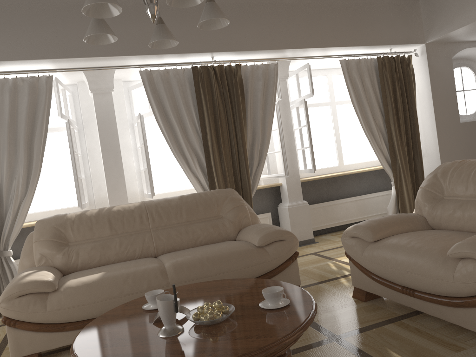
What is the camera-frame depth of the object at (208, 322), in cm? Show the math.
Opposite edges: (186, 317), (235, 308)
Physical size parallel to the image plane ~ 23.0 cm
Size in the image = sqrt((235 - 186)**2 + (317 - 308)**2) = 50 px
Focal length ~ 410 px
Depth = focal length * physical size / size in the image = 410 * 23.0 / 50 = 188.6 cm
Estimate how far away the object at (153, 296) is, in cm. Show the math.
Opposite edges: (145, 293), (163, 293)
Physical size parallel to the image plane ~ 10.0 cm
Size in the image = 163 - 145 = 18 px
Depth = focal length * physical size / size in the image = 410 * 10.0 / 18 = 227.8 cm
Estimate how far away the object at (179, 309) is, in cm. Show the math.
Opposite edges: (177, 291), (152, 322)
Physical size parallel to the image plane ~ 19.8 cm
Size in the image = sqrt((177 - 152)**2 + (322 - 291)**2) = 40 px
Depth = focal length * physical size / size in the image = 410 * 19.8 / 40 = 202.9 cm
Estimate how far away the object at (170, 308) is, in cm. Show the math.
Opposite edges: (162, 293), (171, 336)
Physical size parallel to the image plane ~ 19.7 cm
Size in the image = sqrt((171 - 162)**2 + (336 - 293)**2) = 44 px
Depth = focal length * physical size / size in the image = 410 * 19.7 / 44 = 183.6 cm
